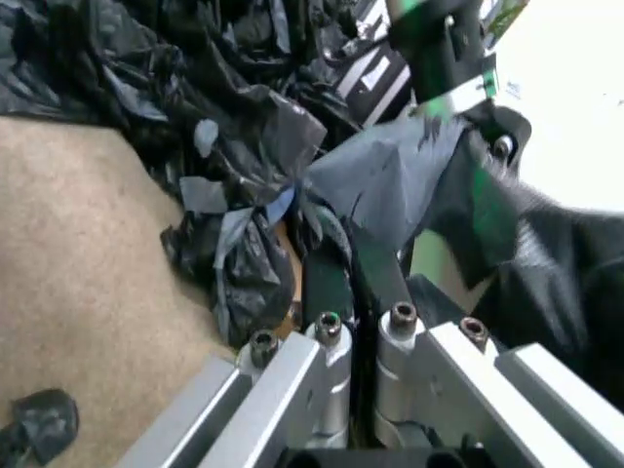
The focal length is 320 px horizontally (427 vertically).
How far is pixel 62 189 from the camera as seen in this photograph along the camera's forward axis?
1.653 feet

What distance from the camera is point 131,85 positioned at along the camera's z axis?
618 mm

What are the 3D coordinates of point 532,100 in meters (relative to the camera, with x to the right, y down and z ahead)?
(0.460, -0.208, 0.638)

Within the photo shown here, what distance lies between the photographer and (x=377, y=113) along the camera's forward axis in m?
1.277

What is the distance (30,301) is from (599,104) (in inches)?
35.36

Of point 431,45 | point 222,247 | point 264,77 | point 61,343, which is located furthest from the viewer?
point 264,77

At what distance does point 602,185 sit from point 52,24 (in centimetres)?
92.9

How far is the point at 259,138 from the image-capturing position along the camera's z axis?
644 mm

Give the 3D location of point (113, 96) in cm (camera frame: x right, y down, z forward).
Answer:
(-37.5, -20.3, 60.2)

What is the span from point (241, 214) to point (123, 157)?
26.6cm

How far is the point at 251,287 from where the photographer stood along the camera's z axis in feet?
1.937

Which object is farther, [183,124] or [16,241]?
[183,124]

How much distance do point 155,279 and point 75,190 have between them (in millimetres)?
167

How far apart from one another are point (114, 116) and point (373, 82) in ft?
3.086

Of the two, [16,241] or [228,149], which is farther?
[228,149]

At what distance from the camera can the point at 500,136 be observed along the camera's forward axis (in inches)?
8.78

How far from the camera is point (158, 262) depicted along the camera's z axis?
0.587 meters

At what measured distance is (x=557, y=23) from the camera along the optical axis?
66.3cm

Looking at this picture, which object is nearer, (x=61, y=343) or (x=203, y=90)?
(x=61, y=343)

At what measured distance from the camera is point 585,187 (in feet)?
1.647

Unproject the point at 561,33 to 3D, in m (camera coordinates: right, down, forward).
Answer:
(0.526, -0.317, 0.647)

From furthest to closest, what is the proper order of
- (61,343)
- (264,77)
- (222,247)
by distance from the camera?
(264,77), (222,247), (61,343)

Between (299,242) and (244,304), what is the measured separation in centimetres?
30.8
